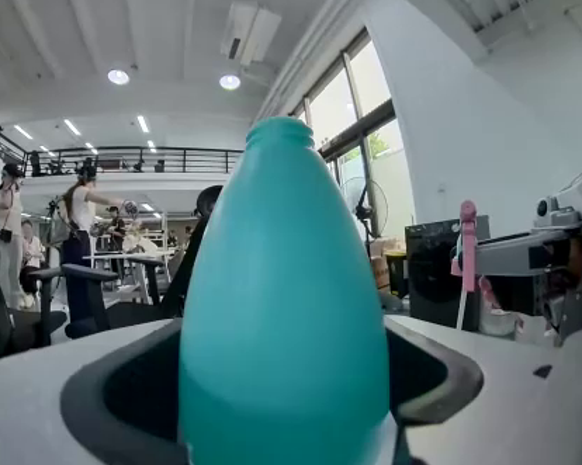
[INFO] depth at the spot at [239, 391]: 66mm
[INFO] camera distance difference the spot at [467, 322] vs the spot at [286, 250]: 1141mm
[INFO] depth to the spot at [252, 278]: 76mm
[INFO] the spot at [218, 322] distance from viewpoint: 74mm
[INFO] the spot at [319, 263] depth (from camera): 80mm
